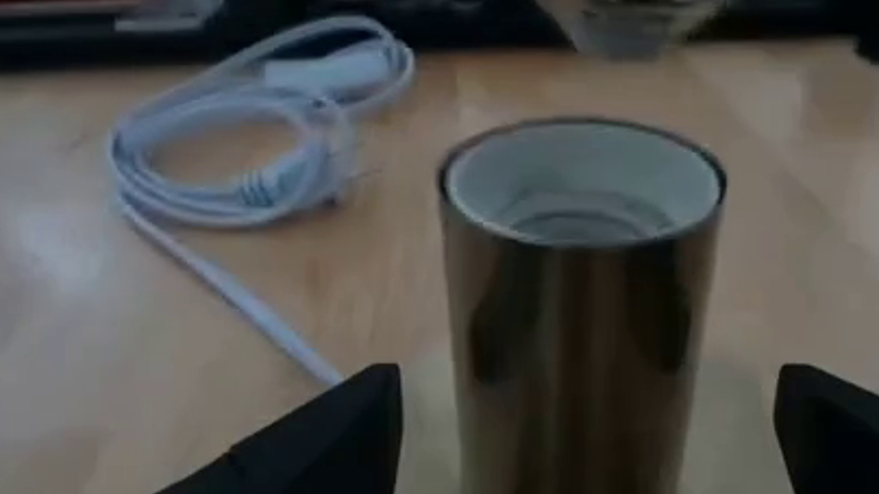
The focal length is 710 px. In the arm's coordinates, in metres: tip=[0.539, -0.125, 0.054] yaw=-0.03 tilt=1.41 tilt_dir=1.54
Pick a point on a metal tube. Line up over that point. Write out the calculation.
Metal tube: pixel (582, 364)
Spot straight below the gripper: (588, 393)
Error right in the picture ≈ -0.001 m
Error up in the picture ≈ 0.000 m
Picture right, in the arm's axes = (cos(yaw), sin(yaw)) = (cos(-0.03), sin(-0.03)) = (1.000, -0.030)
Picture up, in the arm's axes = (-sin(yaw), cos(yaw)) = (0.030, 1.000)
Move = error right × picture right + error up × picture up = -0.001 × (1.000, -0.030) + 0.000 × (0.030, 1.000) = (-0.001, 0.000) m
New position = tip + move = (0.539, -0.125) + (-0.001, 0.000) = (0.538, -0.125) m
Length of the move = √((-0.001)² + 0.000²) = 0.001 m
Lined up before the move (within 0.02 m)? 0.001 < 0.02, so yes
